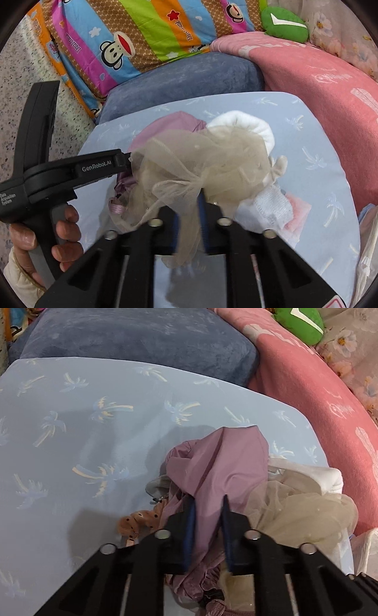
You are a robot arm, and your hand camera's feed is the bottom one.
What's the camera's distance to the spot at pixel [277, 373]?
The camera is 0.461 m from the spot at pixel [277, 373].

what depth is the spot at pixel [112, 518] at
It's roughly 0.148 m from the lens.

Between the spot at pixel [112, 518] and the desk at [58, 425], how far is it?
Approximately 0.125 m.

The spot at pixel [232, 408] nearer to the lens than the desk at [58, 425]? True or false?
False

